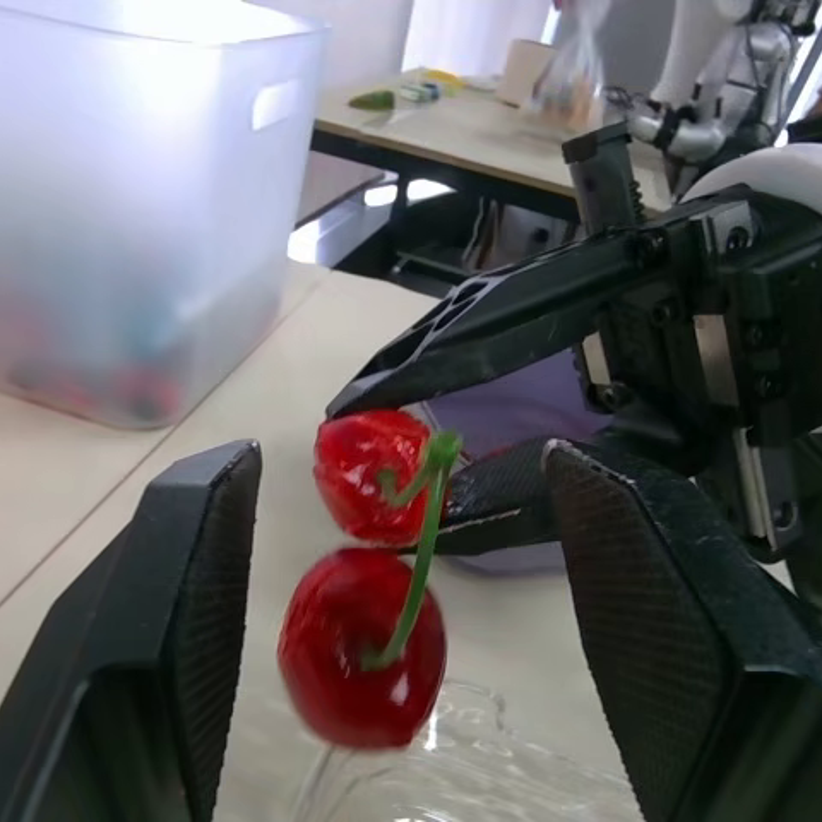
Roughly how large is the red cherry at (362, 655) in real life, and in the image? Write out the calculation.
Real size ≈ 2.9 cm
Edge pixels: (362, 548), (362, 747)
Size in pixels = 747 - 548 = 199 px
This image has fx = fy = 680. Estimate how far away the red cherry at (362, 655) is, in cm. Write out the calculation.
Depth = focal length · real size / size in pixels = 680 · 2.9 / 199 = 9.9 cm
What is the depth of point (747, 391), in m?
0.12
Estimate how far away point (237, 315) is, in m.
0.47
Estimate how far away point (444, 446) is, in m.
0.11
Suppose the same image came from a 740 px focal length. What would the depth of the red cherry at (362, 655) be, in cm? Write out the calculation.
Depth = focal length · real size / size in pixels = 740 · 2.9 / 199 = 10.8 cm
